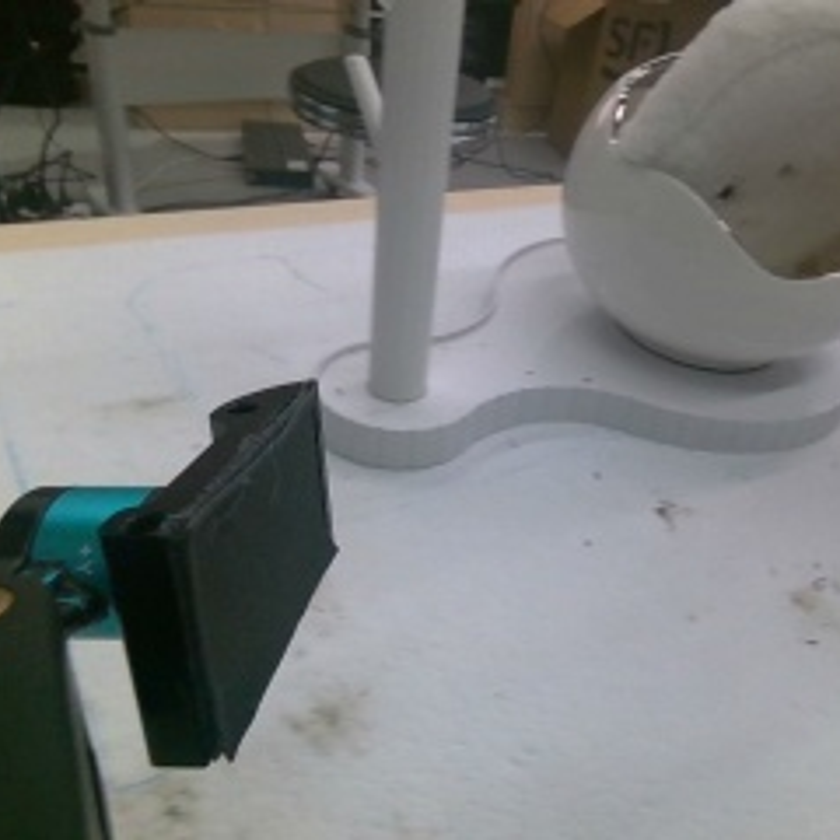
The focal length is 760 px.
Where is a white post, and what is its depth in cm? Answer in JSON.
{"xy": [393, 358], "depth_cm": 25.0}
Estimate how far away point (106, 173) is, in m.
1.615
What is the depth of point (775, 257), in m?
0.334
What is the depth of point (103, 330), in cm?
28.5
